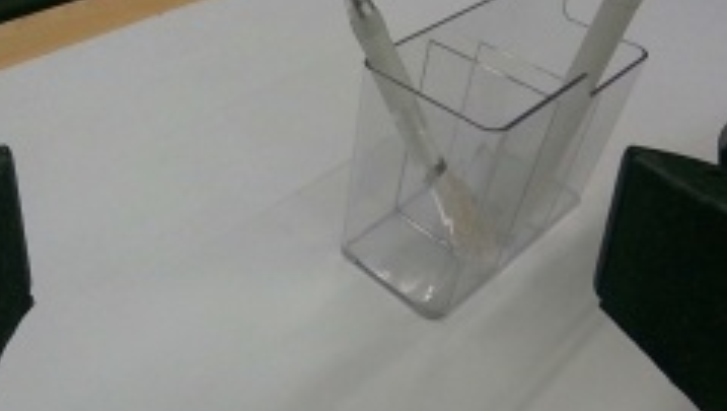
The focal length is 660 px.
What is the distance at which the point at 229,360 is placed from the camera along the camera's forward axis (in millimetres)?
267

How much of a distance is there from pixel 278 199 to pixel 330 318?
0.264 feet

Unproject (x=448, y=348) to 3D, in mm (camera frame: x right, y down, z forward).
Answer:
(35, 61, 287)

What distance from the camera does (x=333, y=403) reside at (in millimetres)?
260

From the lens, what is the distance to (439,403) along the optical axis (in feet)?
0.874

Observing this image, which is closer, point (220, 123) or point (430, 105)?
point (430, 105)

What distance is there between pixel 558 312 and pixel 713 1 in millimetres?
382

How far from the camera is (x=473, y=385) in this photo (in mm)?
275

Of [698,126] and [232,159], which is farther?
[698,126]

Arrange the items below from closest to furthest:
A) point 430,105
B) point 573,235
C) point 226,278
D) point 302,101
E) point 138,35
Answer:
1. point 430,105
2. point 226,278
3. point 573,235
4. point 302,101
5. point 138,35

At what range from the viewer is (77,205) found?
32.2 centimetres

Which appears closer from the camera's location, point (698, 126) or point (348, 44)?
point (698, 126)

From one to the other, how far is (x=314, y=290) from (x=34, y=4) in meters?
1.922

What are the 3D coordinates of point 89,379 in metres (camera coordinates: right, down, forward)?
(-0.109, 0.070, 0.251)

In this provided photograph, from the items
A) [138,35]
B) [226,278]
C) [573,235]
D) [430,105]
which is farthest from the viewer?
[138,35]

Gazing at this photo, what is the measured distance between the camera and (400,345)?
285 millimetres

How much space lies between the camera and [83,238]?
0.306m

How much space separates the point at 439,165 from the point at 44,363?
0.176m

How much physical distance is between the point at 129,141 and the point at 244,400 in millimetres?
181

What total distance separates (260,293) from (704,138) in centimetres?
29.1

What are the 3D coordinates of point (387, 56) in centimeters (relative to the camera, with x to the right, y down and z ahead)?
(0.8, -5.5, 24.9)

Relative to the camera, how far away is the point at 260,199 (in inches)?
13.47

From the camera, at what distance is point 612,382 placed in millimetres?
286
